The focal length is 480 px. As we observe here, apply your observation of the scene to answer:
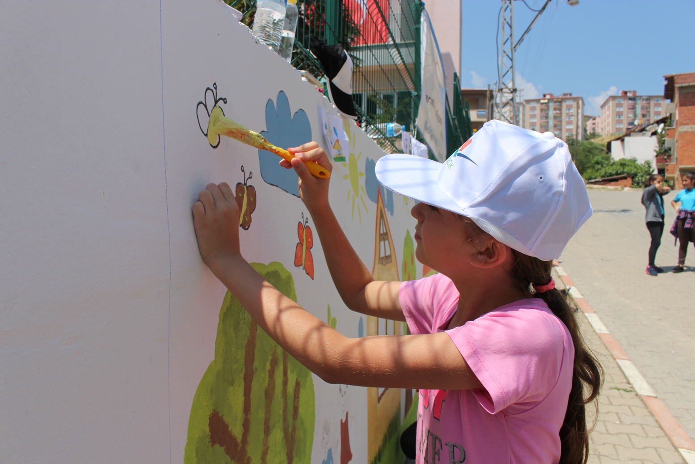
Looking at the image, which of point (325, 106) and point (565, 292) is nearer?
point (565, 292)

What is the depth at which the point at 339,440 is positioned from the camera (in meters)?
2.09

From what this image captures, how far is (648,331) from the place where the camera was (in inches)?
254

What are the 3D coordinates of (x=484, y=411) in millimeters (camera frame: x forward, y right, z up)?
(1229, 350, -460)

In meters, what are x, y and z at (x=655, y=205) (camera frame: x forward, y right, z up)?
(9.15, 5.88, 0.50)

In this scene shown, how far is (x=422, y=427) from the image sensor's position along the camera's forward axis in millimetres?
1516

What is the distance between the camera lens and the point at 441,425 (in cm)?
133

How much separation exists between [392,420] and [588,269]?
29.1 ft

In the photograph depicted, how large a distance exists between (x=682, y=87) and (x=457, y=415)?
4031 cm

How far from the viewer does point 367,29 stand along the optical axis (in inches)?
126

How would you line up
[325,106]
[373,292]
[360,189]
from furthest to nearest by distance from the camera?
1. [360,189]
2. [325,106]
3. [373,292]

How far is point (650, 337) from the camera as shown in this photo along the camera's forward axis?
621 cm

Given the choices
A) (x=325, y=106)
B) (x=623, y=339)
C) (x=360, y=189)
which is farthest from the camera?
(x=623, y=339)

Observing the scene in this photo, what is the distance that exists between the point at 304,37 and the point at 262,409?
169 centimetres

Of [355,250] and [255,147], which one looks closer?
[255,147]

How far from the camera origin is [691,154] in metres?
33.1

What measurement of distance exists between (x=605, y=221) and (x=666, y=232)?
187cm

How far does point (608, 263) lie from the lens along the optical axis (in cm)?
1087

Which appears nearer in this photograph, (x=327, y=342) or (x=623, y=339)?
(x=327, y=342)

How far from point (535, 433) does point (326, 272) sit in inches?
39.9

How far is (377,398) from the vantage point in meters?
2.83

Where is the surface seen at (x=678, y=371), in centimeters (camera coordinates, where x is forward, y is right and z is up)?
(514, 354, -149)

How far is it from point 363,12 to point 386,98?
0.97 metres
